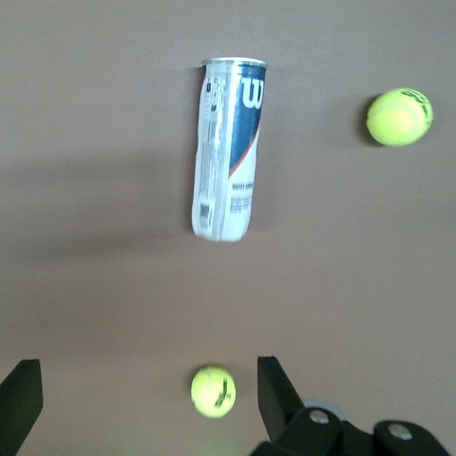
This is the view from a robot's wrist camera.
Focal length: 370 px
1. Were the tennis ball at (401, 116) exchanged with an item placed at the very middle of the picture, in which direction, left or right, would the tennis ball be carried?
left
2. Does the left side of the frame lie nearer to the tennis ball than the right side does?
no
